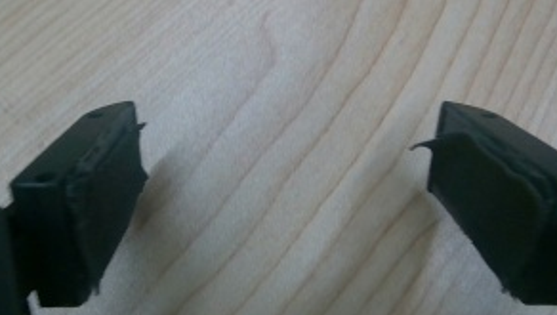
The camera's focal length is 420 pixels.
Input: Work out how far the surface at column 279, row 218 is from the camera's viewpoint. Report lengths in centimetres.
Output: 10.6 cm.
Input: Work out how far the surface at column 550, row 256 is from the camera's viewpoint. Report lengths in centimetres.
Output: 6.9 cm.
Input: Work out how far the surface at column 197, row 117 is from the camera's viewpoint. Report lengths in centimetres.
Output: 11.4 cm.
